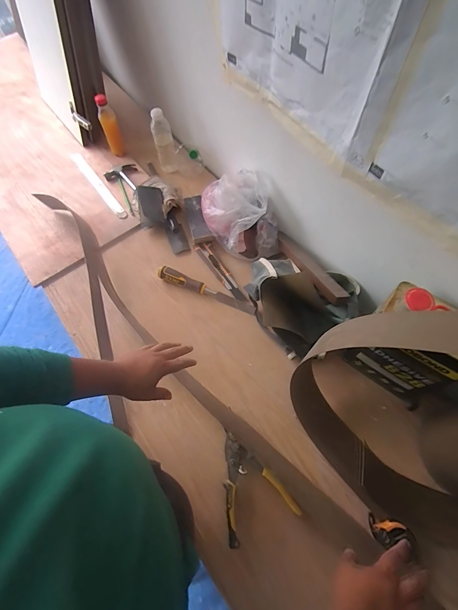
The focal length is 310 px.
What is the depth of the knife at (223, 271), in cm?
83.2
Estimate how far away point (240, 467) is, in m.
0.606
